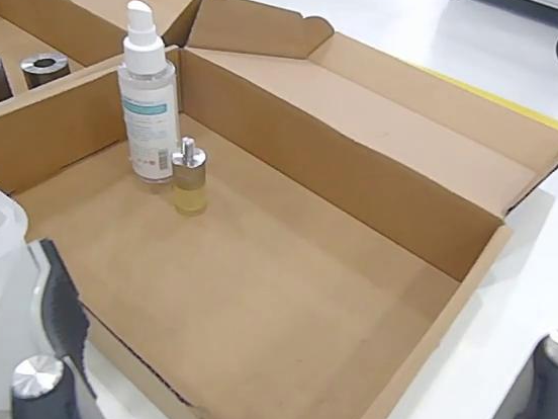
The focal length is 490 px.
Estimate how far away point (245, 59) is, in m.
0.475
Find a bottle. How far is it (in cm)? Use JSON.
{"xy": [147, 78], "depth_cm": 34.1}
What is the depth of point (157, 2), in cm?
68.5
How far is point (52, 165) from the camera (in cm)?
39.0
